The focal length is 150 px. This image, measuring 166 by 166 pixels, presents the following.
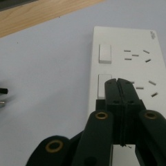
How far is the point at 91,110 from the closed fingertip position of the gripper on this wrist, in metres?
0.025

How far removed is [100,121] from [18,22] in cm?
27.1

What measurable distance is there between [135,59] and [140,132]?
11.4 centimetres

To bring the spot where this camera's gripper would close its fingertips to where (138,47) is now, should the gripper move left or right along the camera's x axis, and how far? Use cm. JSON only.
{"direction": "right", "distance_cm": 4.4}

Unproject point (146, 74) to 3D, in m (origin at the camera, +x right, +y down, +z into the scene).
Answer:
(0.068, -0.009, 0.155)

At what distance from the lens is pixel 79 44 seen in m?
0.215

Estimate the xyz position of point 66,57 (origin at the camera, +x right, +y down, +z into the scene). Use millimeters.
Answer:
(-21, -34, 204)

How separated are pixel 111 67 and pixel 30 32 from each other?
14.0 cm

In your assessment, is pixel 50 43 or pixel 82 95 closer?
pixel 82 95

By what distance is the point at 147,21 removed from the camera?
242 millimetres

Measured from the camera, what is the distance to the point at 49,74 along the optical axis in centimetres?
19.0

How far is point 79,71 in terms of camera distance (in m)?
0.190

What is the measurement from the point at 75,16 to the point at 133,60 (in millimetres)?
138

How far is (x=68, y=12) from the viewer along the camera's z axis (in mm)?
290

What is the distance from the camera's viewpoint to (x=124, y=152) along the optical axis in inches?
3.92

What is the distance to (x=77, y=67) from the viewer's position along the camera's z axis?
0.194 meters

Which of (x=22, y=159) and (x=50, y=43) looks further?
(x=50, y=43)

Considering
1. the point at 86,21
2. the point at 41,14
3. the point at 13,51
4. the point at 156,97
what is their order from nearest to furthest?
the point at 156,97 → the point at 13,51 → the point at 86,21 → the point at 41,14

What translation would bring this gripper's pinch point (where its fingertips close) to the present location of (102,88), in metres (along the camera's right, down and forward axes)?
(-0.004, -0.002, 0.036)

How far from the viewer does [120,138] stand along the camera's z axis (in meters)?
0.080

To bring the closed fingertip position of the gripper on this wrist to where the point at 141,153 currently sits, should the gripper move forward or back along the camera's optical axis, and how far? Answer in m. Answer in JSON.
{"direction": "back", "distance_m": 0.043}

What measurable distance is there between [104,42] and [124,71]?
0.048 m

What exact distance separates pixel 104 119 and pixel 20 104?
0.127m

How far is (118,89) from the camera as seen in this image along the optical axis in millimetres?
93

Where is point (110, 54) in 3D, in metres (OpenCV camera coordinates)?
(0.031, -0.033, 0.169)

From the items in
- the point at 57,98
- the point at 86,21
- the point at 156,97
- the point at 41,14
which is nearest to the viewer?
the point at 156,97

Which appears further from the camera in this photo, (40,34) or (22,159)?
(40,34)
